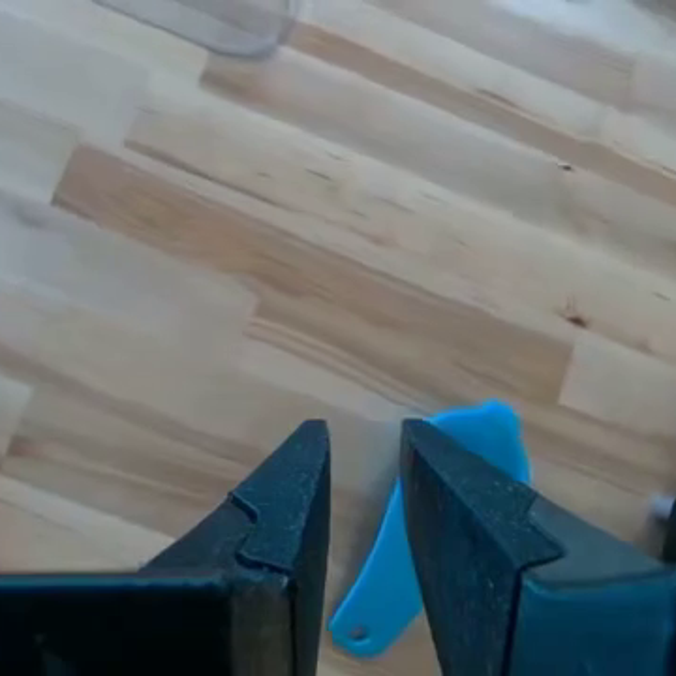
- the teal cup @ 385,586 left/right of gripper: right
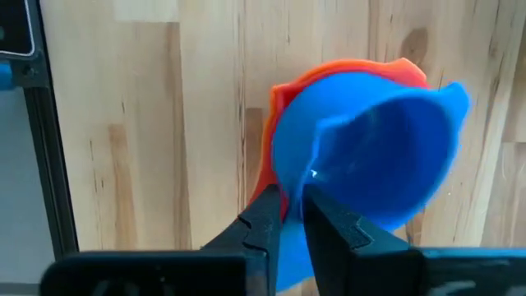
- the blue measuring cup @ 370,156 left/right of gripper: right
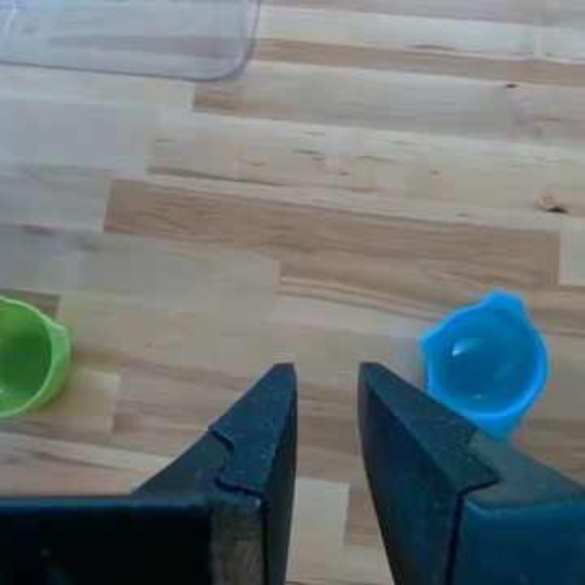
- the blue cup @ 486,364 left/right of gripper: right
